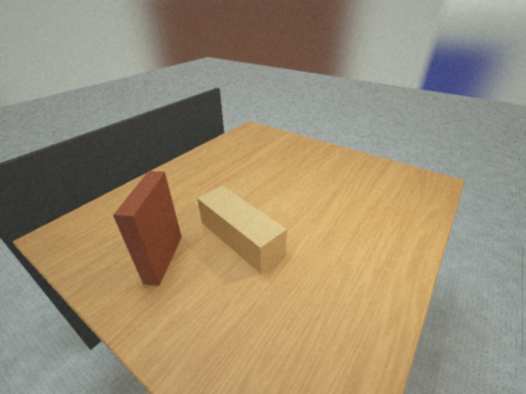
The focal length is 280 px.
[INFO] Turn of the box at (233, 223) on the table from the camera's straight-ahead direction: 43°
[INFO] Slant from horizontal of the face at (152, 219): 90°
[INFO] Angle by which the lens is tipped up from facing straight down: 53°
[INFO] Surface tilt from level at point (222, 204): 0°
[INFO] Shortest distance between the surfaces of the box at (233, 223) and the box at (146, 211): 6.2 centimeters
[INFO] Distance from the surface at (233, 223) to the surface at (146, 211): 17.5 centimeters
